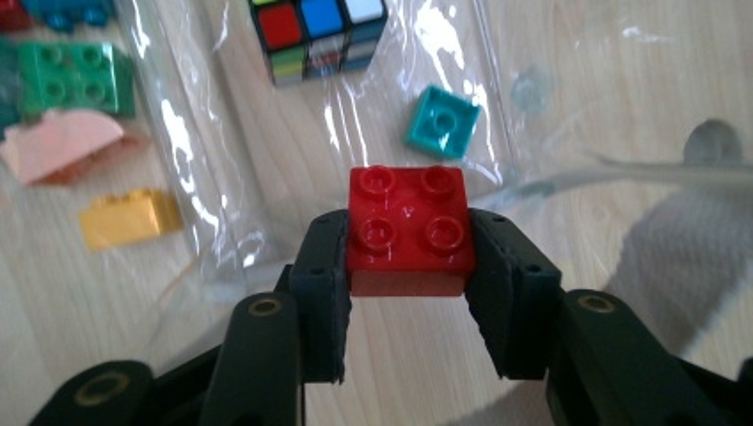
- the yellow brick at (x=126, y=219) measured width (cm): 2.2
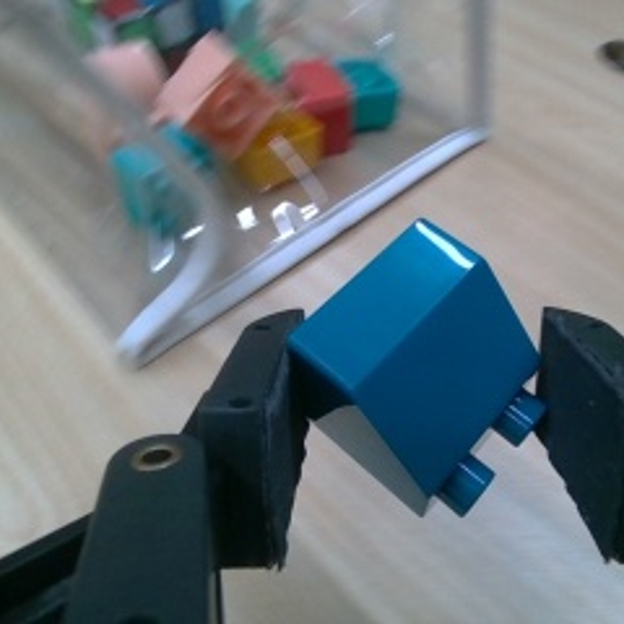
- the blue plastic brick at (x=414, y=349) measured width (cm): 3.6
